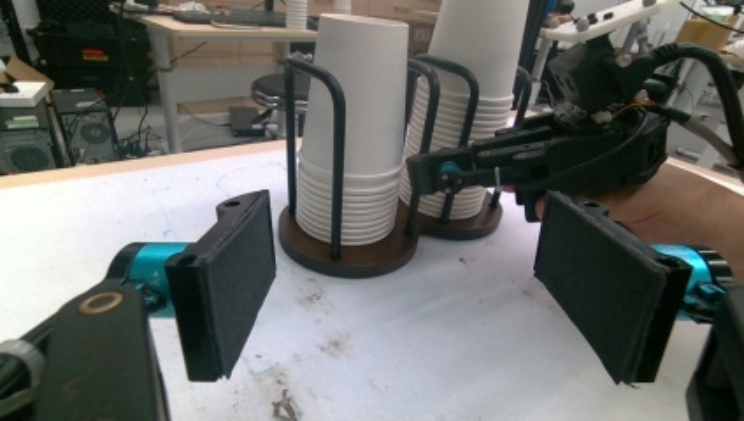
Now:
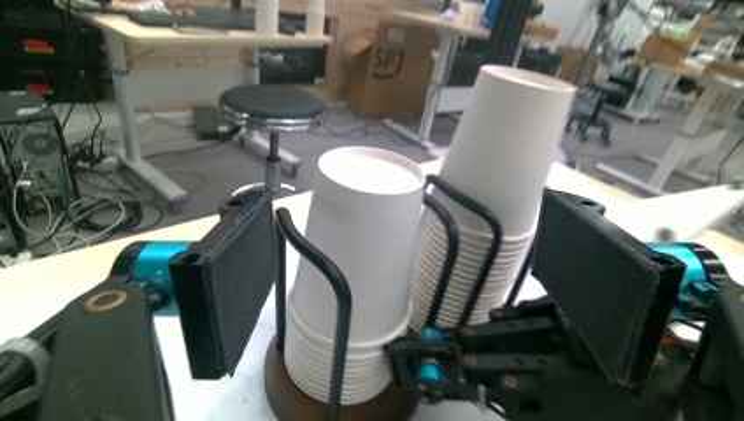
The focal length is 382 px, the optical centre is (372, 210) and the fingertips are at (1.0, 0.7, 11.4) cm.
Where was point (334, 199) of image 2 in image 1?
[334, 33]
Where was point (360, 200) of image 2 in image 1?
[355, 32]
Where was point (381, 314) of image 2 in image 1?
[380, 141]
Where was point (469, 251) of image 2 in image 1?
[451, 114]
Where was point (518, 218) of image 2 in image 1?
[495, 79]
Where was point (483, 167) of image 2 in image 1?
[462, 31]
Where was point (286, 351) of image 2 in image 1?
[297, 208]
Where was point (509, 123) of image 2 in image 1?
out of view
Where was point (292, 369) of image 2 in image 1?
[301, 218]
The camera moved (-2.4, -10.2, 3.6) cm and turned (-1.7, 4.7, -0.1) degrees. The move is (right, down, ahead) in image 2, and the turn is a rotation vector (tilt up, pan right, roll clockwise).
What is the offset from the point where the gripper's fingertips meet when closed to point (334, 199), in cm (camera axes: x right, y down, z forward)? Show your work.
In image 1: (334, 33)
Lens distortion: small
With the camera's turn undone = (334, 33) rotated by (1.7, -4.7, 0.1) degrees = (302, 17)
Parallax in y = 17 - 199 = -182 px
Pixels from centre = 17 - 210 = -193 px
Depth = (focal length · move down - pixels from centre · move ahead) / parallax = (382 · (-10.2) - (-193) · 3.6) / (-182) = (-3896.4 - (-694.8)) / (-182) = -3201.6 / (-182) = 17.6 cm
Right of the camera = (x - centre x) · depth / focal length = (334 - 372) · 17.6 / 382 = -1.8 cm
Down from the camera = (y - centre y) · depth / focal length = (199 - 210) · 17.6 / 382 = -0.5 cm
From the fingertips = (right, down, depth) - fingertips = (-1.8, -0.5, 17.6) - (1.0, 0.7, 11.4) = (-2.8, -1.2, 6.2) cm
Between the fingers? no
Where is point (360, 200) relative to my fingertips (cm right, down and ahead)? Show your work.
In image 1: (355, 32)
Lens distortion: small
With the camera's turn undone = (355, 32) rotated by (1.7, -4.7, 0.1) degrees = (323, 17)
Parallax in y = 17 - 200 = -183 px
Pixels from centre = 17 - 210 = -193 px
Depth = (focal length · move down - pixels from centre · move ahead) / parallax = (382 · (-10.2) - (-193) · 3.6) / (-183) = (-3896.4 - (-694.8)) / (-183) = -3201.6 / (-183) = 17.5 cm
Right of the camera = (x - centre x) · depth / focal length = (360 - 372) · 17.5 / 382 = -0.5 cm
Down from the camera = (y - centre y) · depth / focal length = (200 - 210) · 17.5 / 382 = -0.5 cm
From the fingertips = (right, down, depth) - fingertips = (-0.5, -0.5, 17.5) - (1.0, 0.7, 11.4) = (-1.5, -1.2, 6.1) cm
Between the fingers? no
